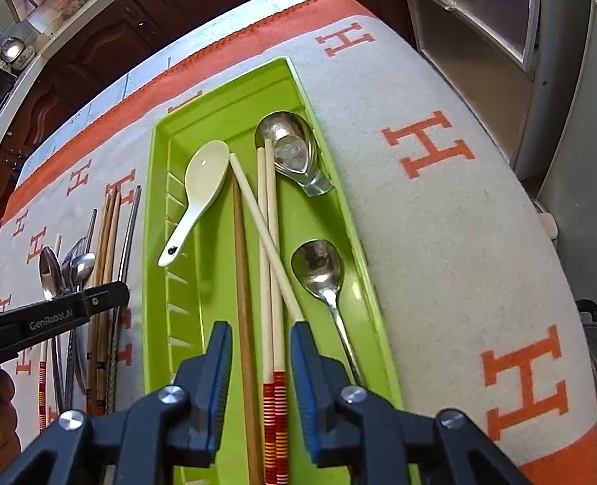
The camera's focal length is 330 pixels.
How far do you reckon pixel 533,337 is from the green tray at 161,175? 25 cm
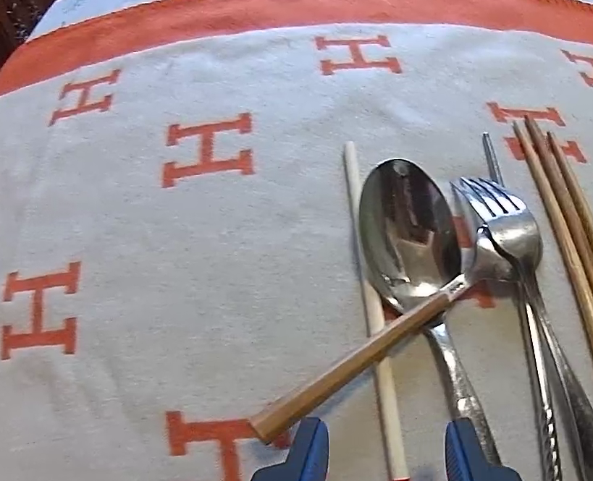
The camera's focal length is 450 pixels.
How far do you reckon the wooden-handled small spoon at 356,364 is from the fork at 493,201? 9 cm
